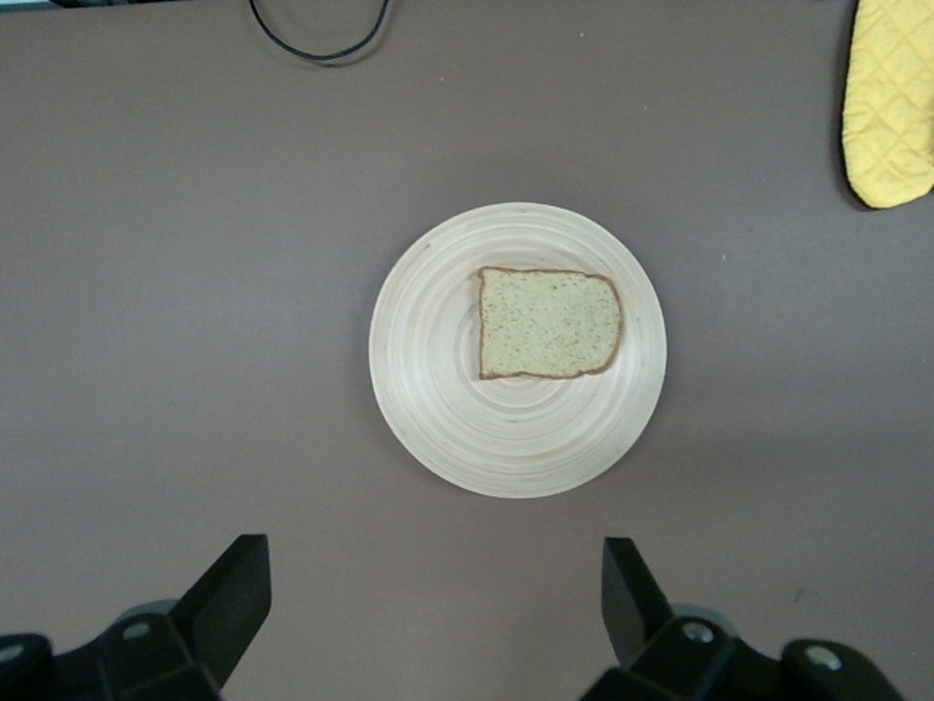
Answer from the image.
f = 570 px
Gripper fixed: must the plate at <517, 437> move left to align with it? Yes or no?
yes

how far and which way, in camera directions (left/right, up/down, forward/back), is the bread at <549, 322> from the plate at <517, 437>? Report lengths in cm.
right 3.1 / up 12.1 / back 2.4

